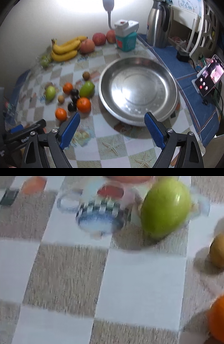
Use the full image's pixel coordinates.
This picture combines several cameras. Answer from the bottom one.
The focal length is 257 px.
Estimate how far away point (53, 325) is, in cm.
20.3
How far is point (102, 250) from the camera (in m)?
0.22
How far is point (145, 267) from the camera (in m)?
0.21
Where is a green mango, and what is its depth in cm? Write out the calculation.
Location: (166, 207)
Opposite edges: (147, 194), (182, 223)
Size in pixels = sqrt((182 - 147)**2 + (223 - 194)**2) = 45 px
Actual size ~ 3.7 cm
Depth = focal length * actual size / size in pixels = 257 * 3.7 / 45 = 21.1 cm
